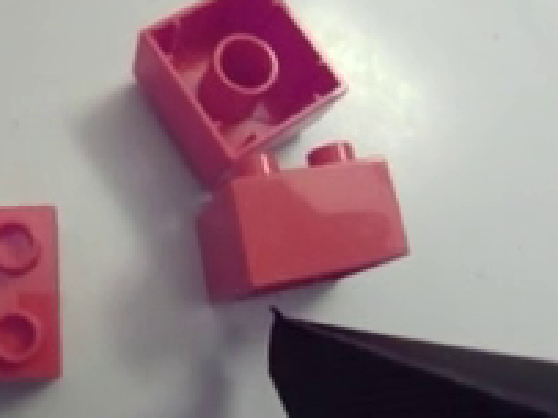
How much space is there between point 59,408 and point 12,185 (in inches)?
1.91

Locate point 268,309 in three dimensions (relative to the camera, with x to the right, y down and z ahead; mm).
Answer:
(-2, 22, 135)

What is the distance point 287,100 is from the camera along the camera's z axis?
133mm

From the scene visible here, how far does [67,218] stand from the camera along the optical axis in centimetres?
12.5

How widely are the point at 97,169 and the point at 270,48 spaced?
46mm

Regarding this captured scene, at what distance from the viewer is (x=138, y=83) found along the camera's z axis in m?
0.14

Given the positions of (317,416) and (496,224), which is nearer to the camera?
(317,416)

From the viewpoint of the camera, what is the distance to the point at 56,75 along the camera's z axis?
0.13m

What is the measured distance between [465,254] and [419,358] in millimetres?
86

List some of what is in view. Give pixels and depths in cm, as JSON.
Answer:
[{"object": "tipped red brick", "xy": [303, 224], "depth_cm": 10.9}, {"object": "hollow-side-up red brick", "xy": [243, 64], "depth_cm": 12.7}]

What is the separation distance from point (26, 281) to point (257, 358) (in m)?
0.05

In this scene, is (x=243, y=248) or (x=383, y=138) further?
(x=383, y=138)

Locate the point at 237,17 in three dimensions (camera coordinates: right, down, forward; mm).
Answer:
(-8, -41, 131)

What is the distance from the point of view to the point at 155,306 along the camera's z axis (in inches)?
5.02

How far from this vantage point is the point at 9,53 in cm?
12.9

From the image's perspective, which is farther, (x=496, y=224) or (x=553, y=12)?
(x=553, y=12)

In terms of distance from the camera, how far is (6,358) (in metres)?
0.10

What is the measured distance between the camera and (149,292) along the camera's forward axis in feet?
0.42
